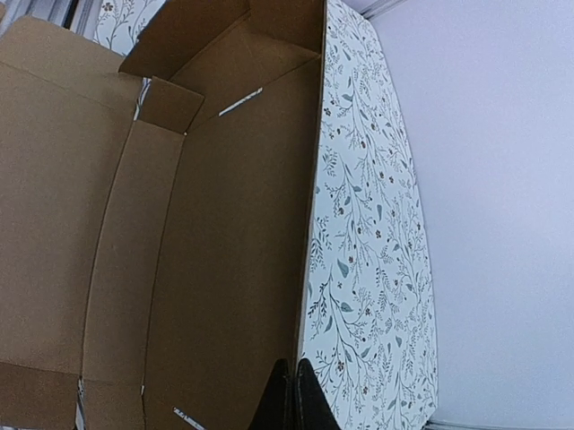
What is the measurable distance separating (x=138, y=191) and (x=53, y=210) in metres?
0.078

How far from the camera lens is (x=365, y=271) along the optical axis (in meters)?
0.494

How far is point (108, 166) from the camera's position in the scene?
0.754 feet

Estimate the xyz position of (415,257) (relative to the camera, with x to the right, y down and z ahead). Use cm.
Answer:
(28.2, 9.8, 63.5)

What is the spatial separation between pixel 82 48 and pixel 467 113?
736 millimetres

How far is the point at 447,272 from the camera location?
2.155ft

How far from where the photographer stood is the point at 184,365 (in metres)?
0.187

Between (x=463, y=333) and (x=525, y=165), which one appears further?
(x=463, y=333)

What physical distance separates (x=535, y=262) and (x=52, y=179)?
791 mm

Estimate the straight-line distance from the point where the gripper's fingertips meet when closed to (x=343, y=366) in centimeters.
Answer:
37.9

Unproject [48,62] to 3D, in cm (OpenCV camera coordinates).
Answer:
(-21.0, -13.3, 18.8)

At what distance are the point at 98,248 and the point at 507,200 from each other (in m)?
0.720

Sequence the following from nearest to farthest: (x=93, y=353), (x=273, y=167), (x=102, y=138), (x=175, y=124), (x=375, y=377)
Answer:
(x=273, y=167) < (x=93, y=353) < (x=102, y=138) < (x=175, y=124) < (x=375, y=377)

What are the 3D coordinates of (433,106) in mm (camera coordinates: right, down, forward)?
(361, -267, 672)

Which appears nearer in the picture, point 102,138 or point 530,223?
point 102,138

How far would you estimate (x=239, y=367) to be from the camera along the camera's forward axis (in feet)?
0.488

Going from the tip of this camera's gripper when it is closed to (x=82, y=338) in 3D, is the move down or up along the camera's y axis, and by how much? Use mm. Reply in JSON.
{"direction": "down", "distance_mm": 48}

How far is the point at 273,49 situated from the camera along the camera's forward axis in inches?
7.55

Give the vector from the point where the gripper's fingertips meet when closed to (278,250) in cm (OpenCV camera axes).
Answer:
(-0.6, -3.4, 6.0)

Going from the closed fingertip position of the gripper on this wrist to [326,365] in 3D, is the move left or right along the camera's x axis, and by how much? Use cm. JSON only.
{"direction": "right", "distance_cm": 5.3}

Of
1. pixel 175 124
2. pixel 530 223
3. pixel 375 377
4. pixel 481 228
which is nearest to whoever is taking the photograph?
pixel 175 124

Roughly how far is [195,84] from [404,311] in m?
0.544

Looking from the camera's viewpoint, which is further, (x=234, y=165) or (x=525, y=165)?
(x=525, y=165)

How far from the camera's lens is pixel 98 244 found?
21.8 centimetres

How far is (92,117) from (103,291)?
0.149 m

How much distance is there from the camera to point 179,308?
8.17 inches

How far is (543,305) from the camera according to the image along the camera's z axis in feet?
1.574
